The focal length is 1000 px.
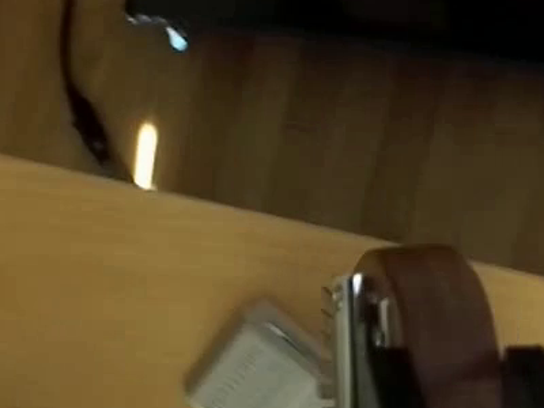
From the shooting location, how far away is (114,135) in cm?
124.6

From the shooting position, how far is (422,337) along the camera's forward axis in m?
0.171

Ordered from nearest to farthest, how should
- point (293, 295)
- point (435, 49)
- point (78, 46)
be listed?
point (293, 295) < point (435, 49) < point (78, 46)

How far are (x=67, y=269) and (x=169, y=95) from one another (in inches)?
33.47

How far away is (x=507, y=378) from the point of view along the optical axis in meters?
0.163

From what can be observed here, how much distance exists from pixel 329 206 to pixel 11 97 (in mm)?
434

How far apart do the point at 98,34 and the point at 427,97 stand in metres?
0.418

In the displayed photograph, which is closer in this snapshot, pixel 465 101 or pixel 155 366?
pixel 155 366

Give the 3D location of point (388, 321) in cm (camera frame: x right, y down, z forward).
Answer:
(2.1, 2.1, 17.9)

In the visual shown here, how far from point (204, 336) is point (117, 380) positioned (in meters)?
0.040

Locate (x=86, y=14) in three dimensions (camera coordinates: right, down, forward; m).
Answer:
(-0.231, -0.234, 1.271)

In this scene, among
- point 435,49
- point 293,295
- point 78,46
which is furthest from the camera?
point 78,46

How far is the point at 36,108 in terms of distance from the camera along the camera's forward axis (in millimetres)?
1274

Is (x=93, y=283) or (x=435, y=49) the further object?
(x=435, y=49)

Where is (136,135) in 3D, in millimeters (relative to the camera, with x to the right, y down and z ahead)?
(-166, -83, 1240)

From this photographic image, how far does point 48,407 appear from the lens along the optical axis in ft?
1.291

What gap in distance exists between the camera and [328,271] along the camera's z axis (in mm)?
374

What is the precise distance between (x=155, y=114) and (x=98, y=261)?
85.2 cm

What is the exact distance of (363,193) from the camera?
45.61 inches

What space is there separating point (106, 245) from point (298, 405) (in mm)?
124

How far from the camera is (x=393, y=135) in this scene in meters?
1.158

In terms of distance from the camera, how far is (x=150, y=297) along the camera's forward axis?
390mm
